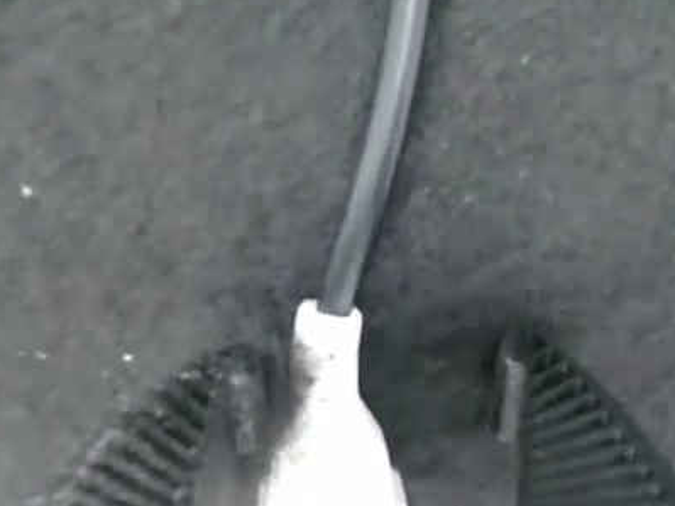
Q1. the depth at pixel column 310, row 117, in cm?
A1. It's about 9.4 cm away.

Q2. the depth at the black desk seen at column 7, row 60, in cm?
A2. It's about 9.3 cm away.

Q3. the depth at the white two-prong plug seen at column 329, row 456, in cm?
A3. It's about 11.2 cm away.

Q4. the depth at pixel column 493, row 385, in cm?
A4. It's about 11.1 cm away.

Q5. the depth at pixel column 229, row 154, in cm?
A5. It's about 9.8 cm away.

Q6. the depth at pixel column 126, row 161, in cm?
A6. It's about 9.9 cm away.

